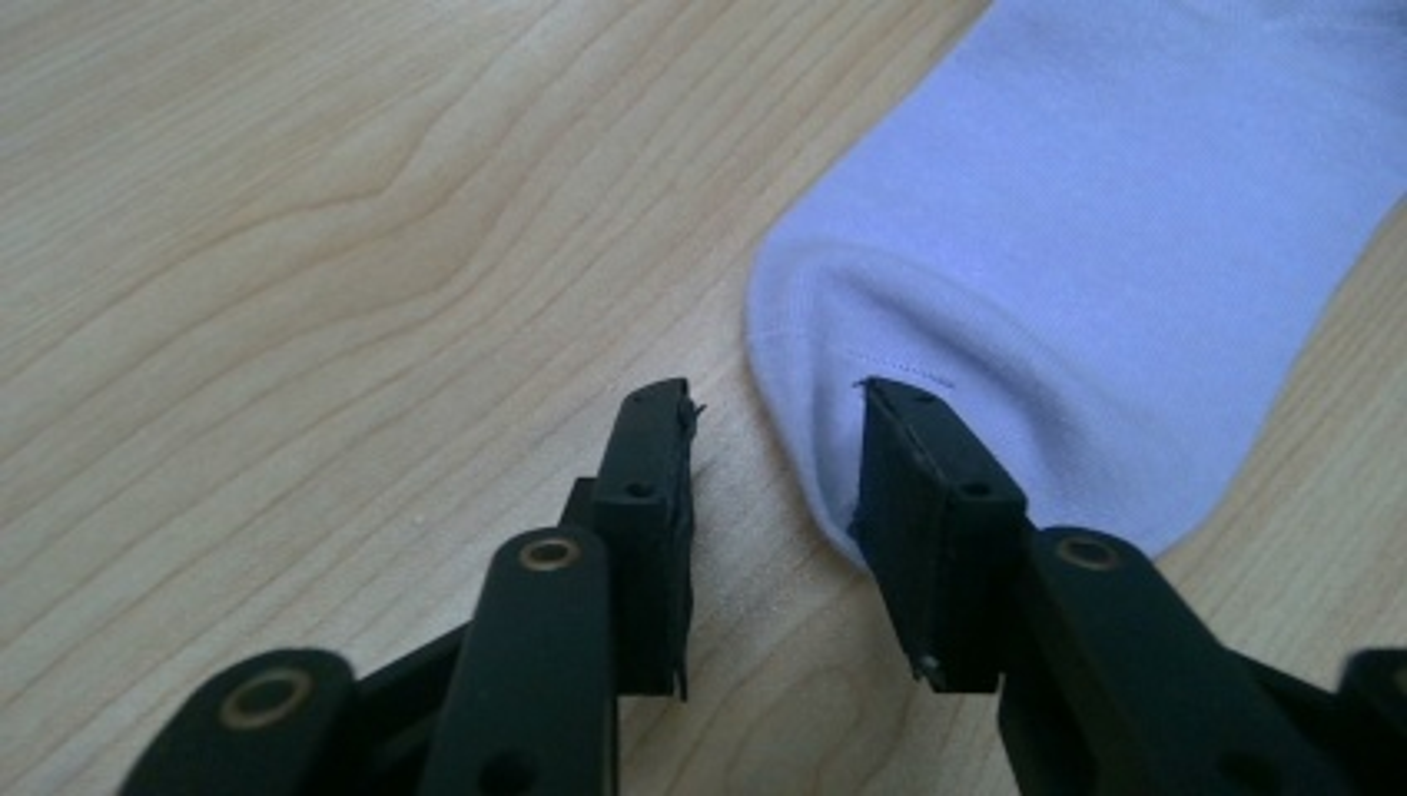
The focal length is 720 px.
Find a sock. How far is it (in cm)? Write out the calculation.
Pixel: (1073, 247)
Edges: (751, 281), (1338, 281)
Span in the image = 1338 - 751 = 587 px
Real span ~ 10.5 cm
Depth = focal length * real span / span in the image = 720 * 10.5 / 587 = 12.9 cm
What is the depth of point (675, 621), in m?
0.080
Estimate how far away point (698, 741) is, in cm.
10.1
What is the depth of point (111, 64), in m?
0.145
